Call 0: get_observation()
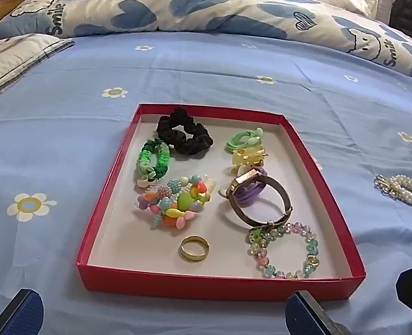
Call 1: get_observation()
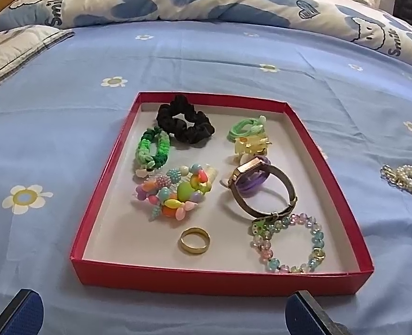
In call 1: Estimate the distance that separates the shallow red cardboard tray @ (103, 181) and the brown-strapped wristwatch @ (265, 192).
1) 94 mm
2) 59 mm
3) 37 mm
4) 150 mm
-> 4
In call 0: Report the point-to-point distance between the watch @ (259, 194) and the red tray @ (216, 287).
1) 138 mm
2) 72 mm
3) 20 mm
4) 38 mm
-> 1
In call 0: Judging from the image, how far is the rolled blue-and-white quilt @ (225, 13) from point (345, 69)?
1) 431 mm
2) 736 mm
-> 1
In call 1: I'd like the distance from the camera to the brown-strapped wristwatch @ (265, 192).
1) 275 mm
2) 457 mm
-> 1
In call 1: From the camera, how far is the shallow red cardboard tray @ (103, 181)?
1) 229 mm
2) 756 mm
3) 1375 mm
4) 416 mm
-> 1
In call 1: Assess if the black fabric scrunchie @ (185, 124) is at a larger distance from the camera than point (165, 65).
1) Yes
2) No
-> 2
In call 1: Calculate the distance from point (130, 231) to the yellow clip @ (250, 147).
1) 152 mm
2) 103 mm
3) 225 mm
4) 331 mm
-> 1
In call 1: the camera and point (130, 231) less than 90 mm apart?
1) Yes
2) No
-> 2
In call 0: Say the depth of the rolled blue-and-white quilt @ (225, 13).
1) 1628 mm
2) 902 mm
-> 2
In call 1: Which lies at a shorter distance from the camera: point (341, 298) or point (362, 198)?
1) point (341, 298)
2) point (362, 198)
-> 1
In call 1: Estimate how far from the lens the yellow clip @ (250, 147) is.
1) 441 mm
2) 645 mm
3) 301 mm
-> 3
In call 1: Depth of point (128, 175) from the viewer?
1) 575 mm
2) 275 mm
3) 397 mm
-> 2
